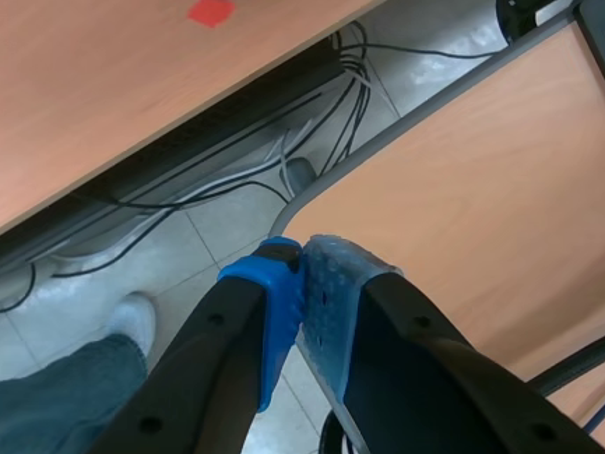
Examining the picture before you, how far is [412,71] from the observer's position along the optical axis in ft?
3.46

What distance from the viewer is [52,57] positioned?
0.35 meters

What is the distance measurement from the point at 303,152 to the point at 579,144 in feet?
2.38

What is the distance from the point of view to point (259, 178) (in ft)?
3.42

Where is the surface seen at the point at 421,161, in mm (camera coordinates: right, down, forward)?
(74, -41, 356)

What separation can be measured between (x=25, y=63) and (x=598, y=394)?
438 mm

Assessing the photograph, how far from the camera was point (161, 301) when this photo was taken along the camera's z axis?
105.6cm

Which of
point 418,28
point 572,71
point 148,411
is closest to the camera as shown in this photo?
point 148,411

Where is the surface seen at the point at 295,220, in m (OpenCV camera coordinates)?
(-0.005, -0.004, 0.355)

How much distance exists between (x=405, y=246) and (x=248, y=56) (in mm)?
161

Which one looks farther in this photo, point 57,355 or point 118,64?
point 57,355

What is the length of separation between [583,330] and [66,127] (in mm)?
365

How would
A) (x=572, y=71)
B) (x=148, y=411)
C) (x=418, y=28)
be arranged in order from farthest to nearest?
(x=418, y=28) > (x=572, y=71) > (x=148, y=411)

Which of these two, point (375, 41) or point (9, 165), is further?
point (375, 41)

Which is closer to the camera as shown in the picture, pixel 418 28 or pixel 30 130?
pixel 30 130

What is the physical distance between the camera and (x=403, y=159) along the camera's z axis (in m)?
0.35

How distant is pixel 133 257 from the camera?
104.7cm

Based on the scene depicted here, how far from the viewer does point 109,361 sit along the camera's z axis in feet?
3.10

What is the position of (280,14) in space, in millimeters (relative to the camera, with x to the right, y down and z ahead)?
(-15, -138, 358)

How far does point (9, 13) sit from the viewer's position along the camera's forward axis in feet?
1.15

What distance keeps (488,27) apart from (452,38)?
68mm

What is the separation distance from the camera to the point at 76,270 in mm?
1045

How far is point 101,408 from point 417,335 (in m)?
0.90
